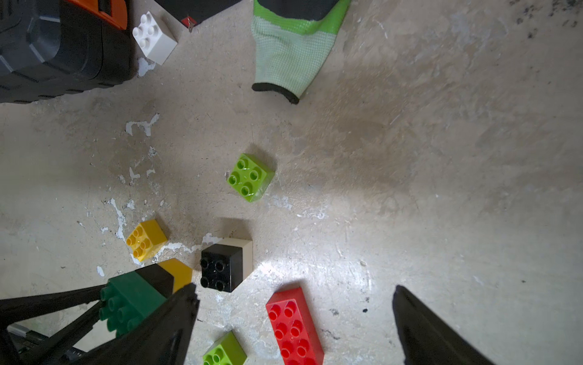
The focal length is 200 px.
The point at column 145, row 44 is at a depth of 9 in.
The point at column 479, row 317 has a depth from the camera of 6 in.
The depth of the point at column 378, row 185 is 7 in.
The 3D distance between the point at column 479, row 317 and the point at column 202, row 84 comes to 12 in.
